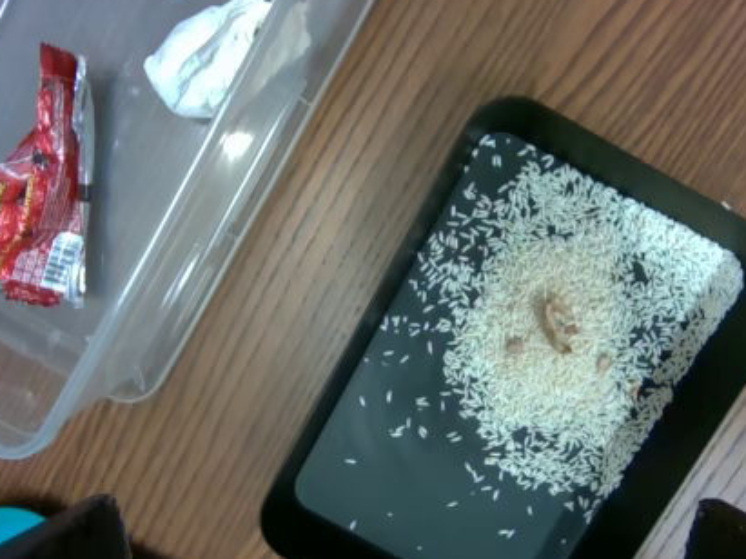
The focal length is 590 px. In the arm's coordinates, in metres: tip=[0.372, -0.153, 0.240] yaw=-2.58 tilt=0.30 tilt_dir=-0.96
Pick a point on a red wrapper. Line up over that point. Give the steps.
Red wrapper: at (11, 254)
Spot straight below the gripper: (411, 318)
Error right in the picture ≈ -0.210 m
Error up in the picture ≈ 0.036 m
Picture right, in the arm's axes = (cos(yaw), sin(yaw)) = (cos(-2.58), sin(-2.58)) = (-0.846, -0.533)
Picture up, in the arm's axes = (-sin(yaw), cos(yaw)) = (0.533, -0.846)
Move = error right * picture right + error up * picture up = -0.210 * (-0.846, -0.533) + 0.036 * (0.533, -0.846) = (0.197, 0.081) m
Target = tip + move = (0.372, -0.153) + (0.197, 0.081) = (0.569, -0.072) m
Length of the move = sqrt(0.197^2 + 0.081^2) = 0.213 m
Lined up to begin with (within 0.02 m)? 0.213 >= 0.02, so no
